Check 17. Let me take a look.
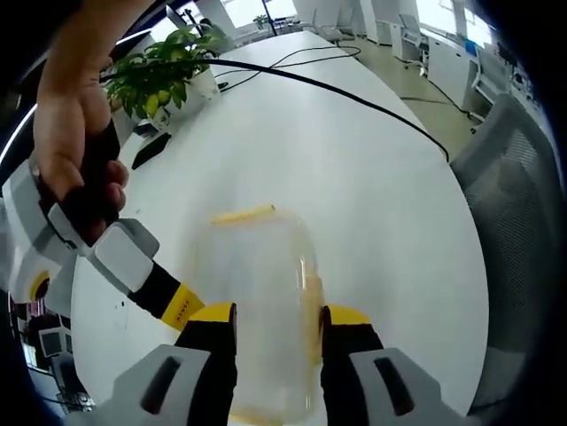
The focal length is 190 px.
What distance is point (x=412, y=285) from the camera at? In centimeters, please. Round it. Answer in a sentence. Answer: The camera depth at point (x=412, y=285) is 15 cm.
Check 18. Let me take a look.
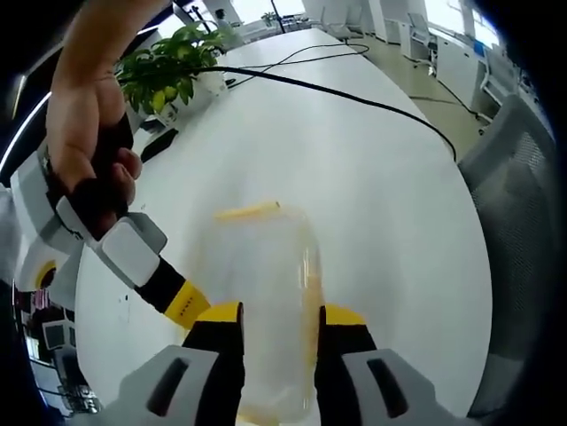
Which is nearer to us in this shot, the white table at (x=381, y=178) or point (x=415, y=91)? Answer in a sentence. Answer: Of point (x=415, y=91) and the white table at (x=381, y=178), the one nearer the lens is the white table at (x=381, y=178).
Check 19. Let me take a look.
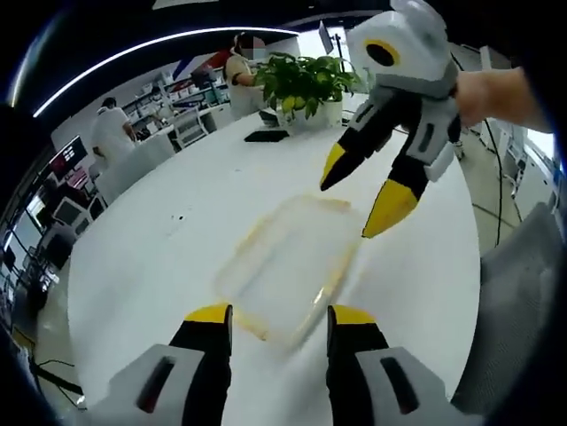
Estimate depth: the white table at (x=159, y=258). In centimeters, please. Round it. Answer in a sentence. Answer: Looking through the camera, the white table at (x=159, y=258) is about 31 cm away.
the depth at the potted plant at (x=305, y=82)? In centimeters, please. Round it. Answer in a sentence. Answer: In this image, the depth of the potted plant at (x=305, y=82) is roughly 49 cm.
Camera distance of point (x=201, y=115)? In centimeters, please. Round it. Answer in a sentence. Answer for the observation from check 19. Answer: In camera coordinates, point (x=201, y=115) has a depth of 269 cm.
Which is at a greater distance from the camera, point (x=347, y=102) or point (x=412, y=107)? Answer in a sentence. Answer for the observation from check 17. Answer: Depth comparison of point (x=347, y=102) and point (x=412, y=107): the farther is point (x=412, y=107).
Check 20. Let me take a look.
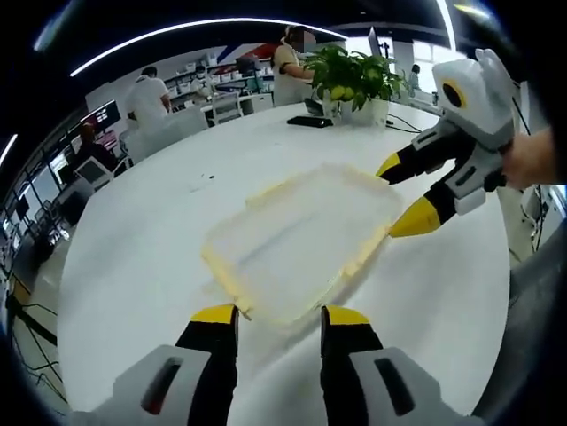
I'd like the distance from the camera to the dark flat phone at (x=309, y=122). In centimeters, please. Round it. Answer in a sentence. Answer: The dark flat phone at (x=309, y=122) is at a depth of 61 cm.
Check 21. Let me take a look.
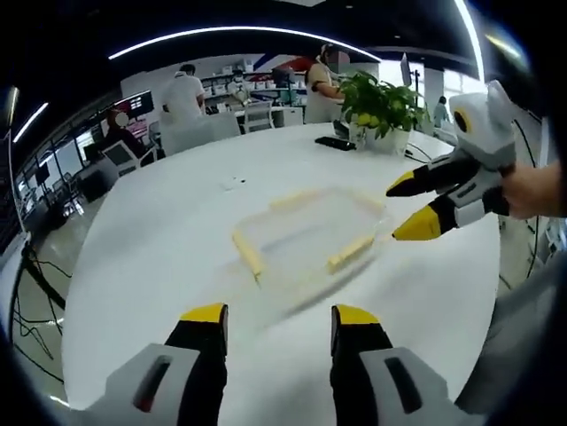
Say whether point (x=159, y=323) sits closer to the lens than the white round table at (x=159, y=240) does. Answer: yes
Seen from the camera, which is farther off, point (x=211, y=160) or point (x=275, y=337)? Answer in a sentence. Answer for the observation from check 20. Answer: Between point (x=275, y=337) and point (x=211, y=160), the one that lies farther from the camera is point (x=211, y=160).
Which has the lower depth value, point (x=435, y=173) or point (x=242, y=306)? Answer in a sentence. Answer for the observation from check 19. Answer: Measured from the camera, the closer of point (x=435, y=173) and point (x=242, y=306) is point (x=435, y=173).
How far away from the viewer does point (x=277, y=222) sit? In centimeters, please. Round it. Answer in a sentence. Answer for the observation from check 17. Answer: The camera depth at point (x=277, y=222) is 23 cm.
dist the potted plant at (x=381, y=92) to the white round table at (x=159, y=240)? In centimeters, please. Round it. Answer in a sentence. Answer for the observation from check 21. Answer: The distance separating the potted plant at (x=381, y=92) and the white round table at (x=159, y=240) is roughly 79 cm.
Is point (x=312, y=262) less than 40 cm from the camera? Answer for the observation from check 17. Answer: yes
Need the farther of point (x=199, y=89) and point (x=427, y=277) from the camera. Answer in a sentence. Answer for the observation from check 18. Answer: Of point (x=199, y=89) and point (x=427, y=277), the one with the larger depth is point (x=199, y=89).
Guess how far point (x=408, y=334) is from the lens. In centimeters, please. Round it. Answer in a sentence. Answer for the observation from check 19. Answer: Point (x=408, y=334) lies at roughly 15 cm from the camera.
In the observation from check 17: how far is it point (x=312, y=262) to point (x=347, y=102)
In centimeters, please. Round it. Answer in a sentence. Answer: In the real scene, point (x=312, y=262) and point (x=347, y=102) are separated by 31 cm, point to point.
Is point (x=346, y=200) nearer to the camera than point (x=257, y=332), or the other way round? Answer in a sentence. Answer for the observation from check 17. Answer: For point (x=257, y=332) versus point (x=346, y=200), closer to the camera is point (x=257, y=332).
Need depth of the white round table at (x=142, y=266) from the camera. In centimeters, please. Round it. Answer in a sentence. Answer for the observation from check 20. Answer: Along the camera's viewing axis, the white round table at (x=142, y=266) is 22 cm out.
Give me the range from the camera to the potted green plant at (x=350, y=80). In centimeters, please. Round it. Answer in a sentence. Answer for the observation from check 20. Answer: From the lens, the potted green plant at (x=350, y=80) is about 46 cm away.
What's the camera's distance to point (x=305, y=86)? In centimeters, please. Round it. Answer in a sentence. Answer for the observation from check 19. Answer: The camera depth at point (x=305, y=86) is 50 cm.
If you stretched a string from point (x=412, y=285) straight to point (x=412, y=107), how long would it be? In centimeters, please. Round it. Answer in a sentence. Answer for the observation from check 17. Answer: Measured point to point, point (x=412, y=285) and point (x=412, y=107) are 200 cm apart.
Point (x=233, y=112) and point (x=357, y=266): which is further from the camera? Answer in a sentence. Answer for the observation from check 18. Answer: Of the two, point (x=233, y=112) and point (x=357, y=266), the farther is point (x=233, y=112).
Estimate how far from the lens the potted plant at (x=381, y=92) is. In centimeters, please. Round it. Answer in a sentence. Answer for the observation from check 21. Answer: The distance from the camera to the potted plant at (x=381, y=92) comes out to 48 cm.
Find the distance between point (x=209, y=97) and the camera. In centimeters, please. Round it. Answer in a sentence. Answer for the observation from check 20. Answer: From the look of it, point (x=209, y=97) is 343 cm from the camera.
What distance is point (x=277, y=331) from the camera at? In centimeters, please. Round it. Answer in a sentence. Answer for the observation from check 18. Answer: The camera depth at point (x=277, y=331) is 17 cm.
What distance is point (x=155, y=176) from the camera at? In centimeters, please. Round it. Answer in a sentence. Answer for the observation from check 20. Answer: From where the picture was taken, point (x=155, y=176) is about 48 cm away.
